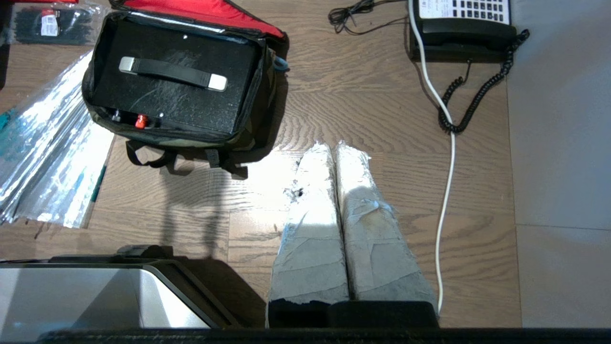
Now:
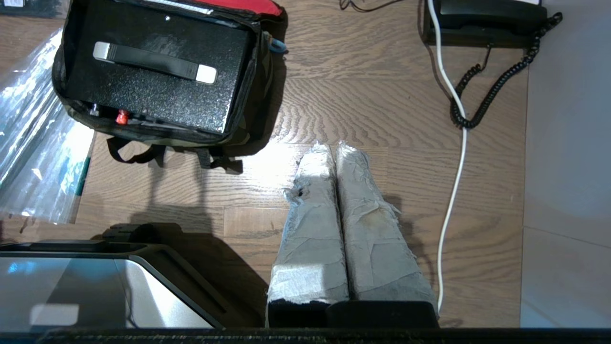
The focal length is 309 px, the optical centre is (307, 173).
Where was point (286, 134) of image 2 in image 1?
[288, 142]
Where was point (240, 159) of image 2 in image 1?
[246, 166]
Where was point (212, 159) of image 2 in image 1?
[220, 160]
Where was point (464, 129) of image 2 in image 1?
[452, 134]
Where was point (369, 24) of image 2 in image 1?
[361, 45]
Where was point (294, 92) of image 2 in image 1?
[295, 105]
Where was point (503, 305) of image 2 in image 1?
[503, 303]
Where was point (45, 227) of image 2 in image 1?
[59, 232]
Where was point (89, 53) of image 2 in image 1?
[115, 67]
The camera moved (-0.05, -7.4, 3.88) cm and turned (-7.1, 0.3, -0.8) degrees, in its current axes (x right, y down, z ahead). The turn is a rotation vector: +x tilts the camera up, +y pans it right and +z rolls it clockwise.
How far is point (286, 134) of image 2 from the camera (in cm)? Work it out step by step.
Match in image 1: (288, 142)
Lens distortion: small
Corrected for the turn = (288, 142) rotated by (7.1, -0.3, 0.8) degrees = (287, 102)
Parallax in y = 102 − 134 = -32 px
Pixels from centre = 102 − 173 = -71 px
Depth = (focal length × move down − pixels from centre × move ahead) ÷ parallax = (309 × (-7.4) − (-71) × 3.88) ÷ (-32) = (-2286.6 − (-275.48)) ÷ (-32) = -2011.12 ÷ (-32) = 62.8 cm
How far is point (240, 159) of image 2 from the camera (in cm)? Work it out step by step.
Match in image 1: (246, 166)
Lens distortion: small
Corrected for the turn = (246, 166) rotated by (7.1, -0.3, 0.8) degrees = (244, 126)
Parallax in y = 126 − 159 = -33 px
Pixels from centre = 126 − 173 = -47 px
Depth = (focal length × move down − pixels from centre × move ahead) ÷ parallax = (309 × (-7.4) − (-47) × 3.88) ÷ (-33) = (-2286.6 − (-182.36)) ÷ (-33) = -2104.24 ÷ (-33) = 63.8 cm
